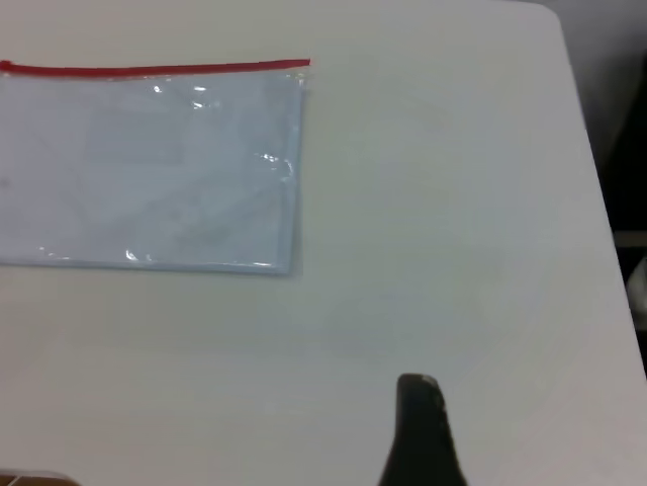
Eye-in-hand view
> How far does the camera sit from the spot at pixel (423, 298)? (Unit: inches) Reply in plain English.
About 20.3 in.
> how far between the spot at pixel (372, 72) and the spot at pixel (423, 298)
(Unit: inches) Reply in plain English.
I'd say 10.4 in.
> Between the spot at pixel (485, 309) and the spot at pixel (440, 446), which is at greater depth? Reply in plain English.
The spot at pixel (485, 309) lies farther out.
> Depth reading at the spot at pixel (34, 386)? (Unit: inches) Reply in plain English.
I'd say 18.3 in.
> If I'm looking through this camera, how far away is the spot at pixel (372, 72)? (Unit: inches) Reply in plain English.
That's 25.6 in.
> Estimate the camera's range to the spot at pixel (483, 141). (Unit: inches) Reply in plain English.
That's 23.9 in.
